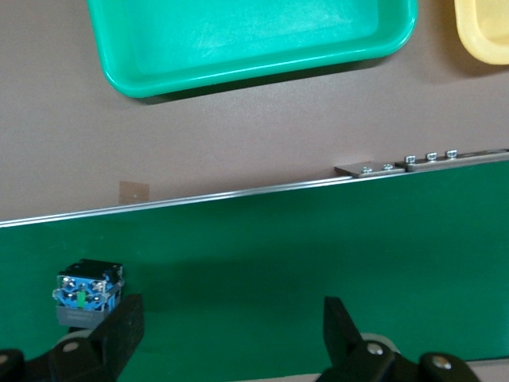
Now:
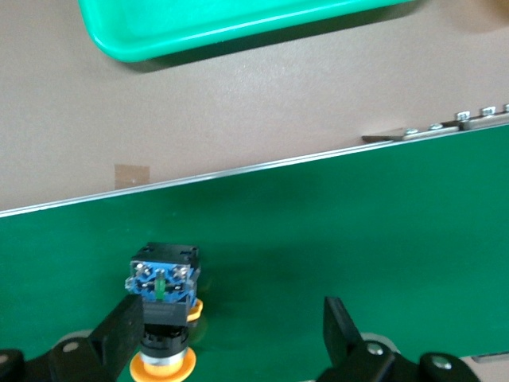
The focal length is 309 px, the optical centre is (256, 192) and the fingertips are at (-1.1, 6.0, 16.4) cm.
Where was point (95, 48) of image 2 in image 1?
[108, 85]
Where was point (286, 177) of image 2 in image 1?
[264, 202]
